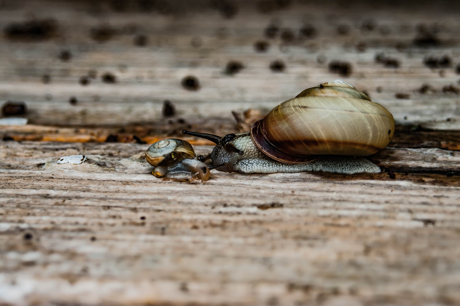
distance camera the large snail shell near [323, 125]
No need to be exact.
7 centimetres from the camera.
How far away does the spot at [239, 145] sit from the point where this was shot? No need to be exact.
Maybe 8 centimetres.
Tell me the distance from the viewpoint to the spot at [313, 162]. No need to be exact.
Depth: 7 centimetres.
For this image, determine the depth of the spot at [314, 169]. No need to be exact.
7 centimetres, roughly.
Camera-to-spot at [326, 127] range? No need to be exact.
Its depth is about 7 centimetres.
